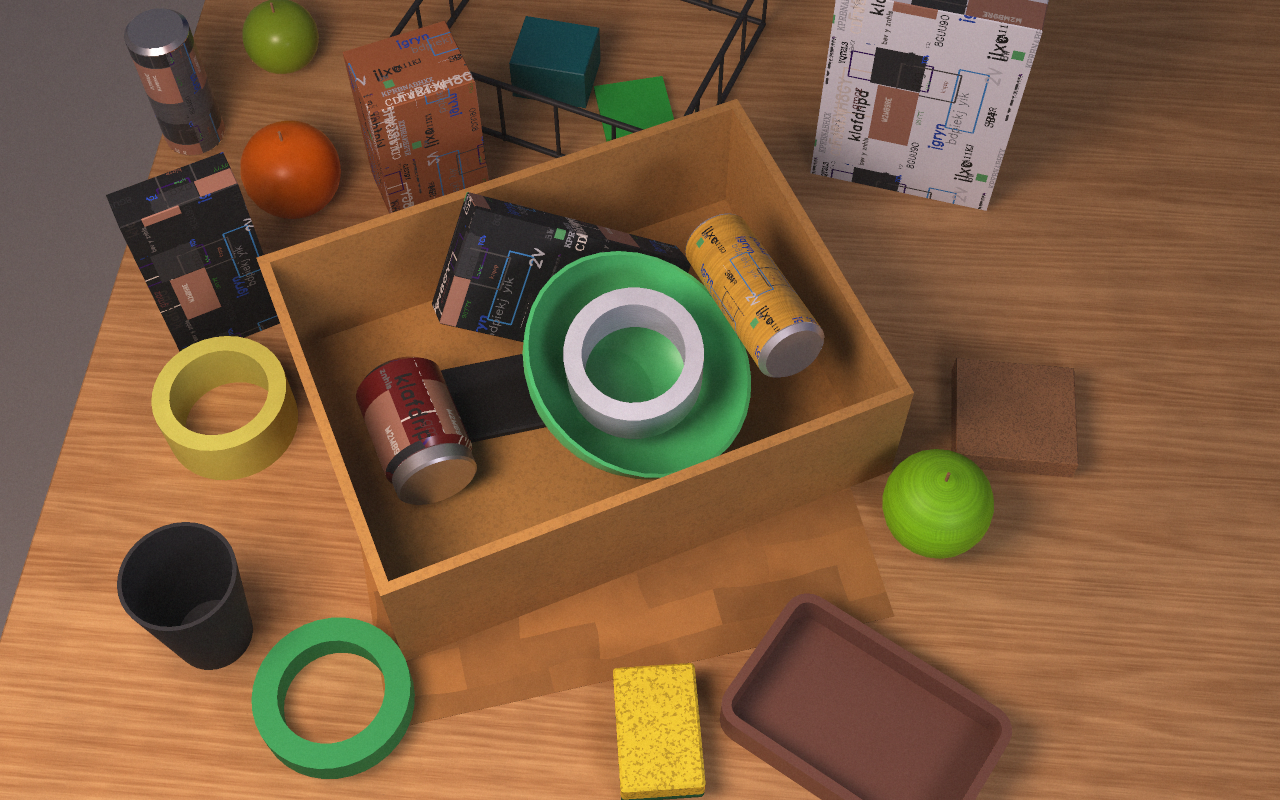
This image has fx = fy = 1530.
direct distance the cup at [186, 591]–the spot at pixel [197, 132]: 43.3 centimeters
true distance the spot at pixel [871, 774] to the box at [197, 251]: 62.6 centimeters
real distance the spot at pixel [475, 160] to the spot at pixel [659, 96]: 20.3 centimeters
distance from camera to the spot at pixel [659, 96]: 138.8 centimeters
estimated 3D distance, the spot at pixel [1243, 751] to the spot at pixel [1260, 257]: 44.1 centimeters
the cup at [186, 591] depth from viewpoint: 111.9 centimeters
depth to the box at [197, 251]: 115.3 centimeters
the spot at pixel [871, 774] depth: 107.2 centimeters
